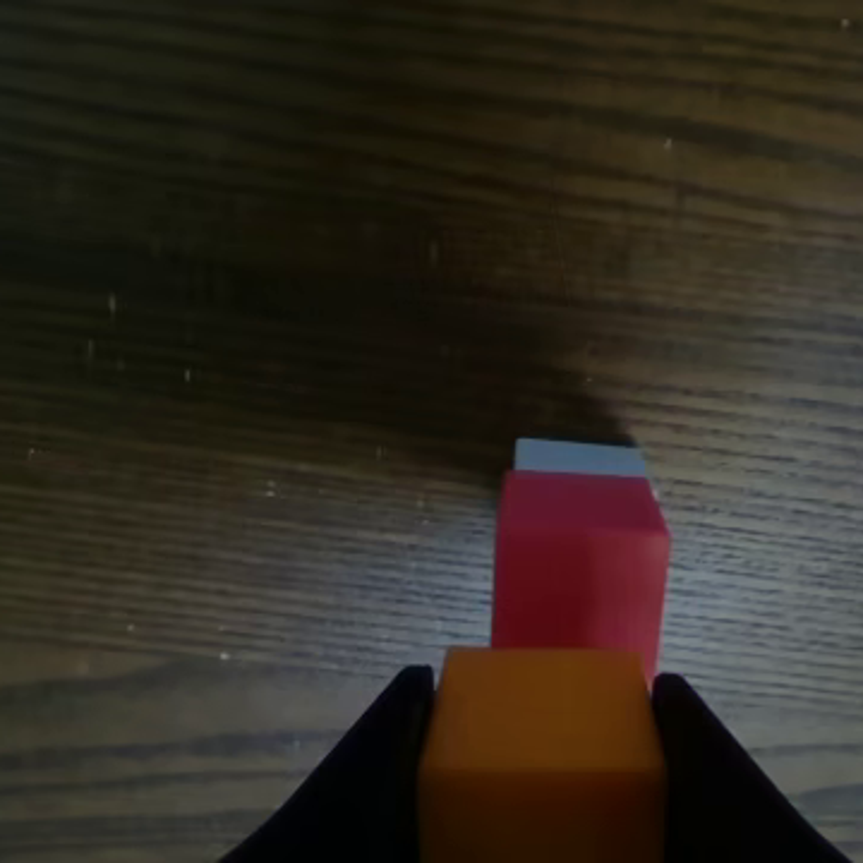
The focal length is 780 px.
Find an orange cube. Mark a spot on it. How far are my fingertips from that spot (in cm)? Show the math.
Where the fingertips would meet: at (535, 719), depth ≈ 9.7 cm
Orange cube: at (540, 789), depth ≈ 7.9 cm
Ahead = object depth - fingertip depth = 7.9 - 9.7 = -1.8 cm
Right of the fingertips ≈ 0.1 cm
Down from the fingertips ≈ 0.1 cm
Total distance = √(ahead² + right² + down²) = √((-1.8)² + 0.1² + 0.1²) = 1.8 cm
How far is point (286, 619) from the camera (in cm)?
17.5
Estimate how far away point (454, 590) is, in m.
0.173
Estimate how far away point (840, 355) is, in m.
0.160
